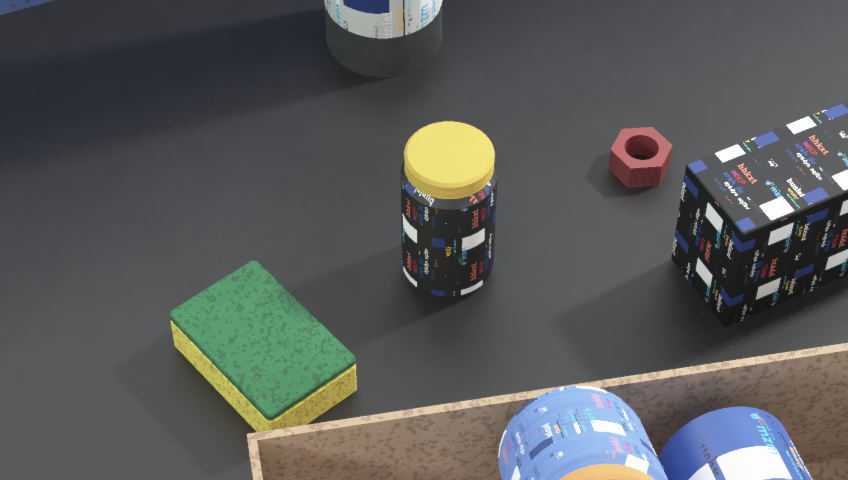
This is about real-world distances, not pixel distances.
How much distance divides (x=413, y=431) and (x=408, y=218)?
19.4 centimetres

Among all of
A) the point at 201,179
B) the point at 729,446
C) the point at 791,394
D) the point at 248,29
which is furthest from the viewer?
the point at 248,29

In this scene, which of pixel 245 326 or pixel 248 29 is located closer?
pixel 245 326

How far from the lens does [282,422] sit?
44.79 inches

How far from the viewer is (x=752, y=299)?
1.202 m

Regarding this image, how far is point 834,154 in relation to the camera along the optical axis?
118.2cm

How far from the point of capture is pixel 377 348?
120.1cm

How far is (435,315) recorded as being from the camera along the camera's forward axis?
4.000 feet

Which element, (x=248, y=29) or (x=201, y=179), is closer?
(x=201, y=179)

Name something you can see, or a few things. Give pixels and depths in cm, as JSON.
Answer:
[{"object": "nut", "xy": [644, 146], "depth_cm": 130.7}]

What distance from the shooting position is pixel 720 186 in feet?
3.819

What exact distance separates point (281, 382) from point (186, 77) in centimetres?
32.1

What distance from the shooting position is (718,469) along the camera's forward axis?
1000 mm

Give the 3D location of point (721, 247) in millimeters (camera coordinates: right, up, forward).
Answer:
(191, -5, 1174)

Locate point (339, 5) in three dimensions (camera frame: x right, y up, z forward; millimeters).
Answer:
(-62, 171, 1327)

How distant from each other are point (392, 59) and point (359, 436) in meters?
0.407

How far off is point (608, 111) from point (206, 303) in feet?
1.140

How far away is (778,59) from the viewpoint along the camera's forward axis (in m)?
1.377
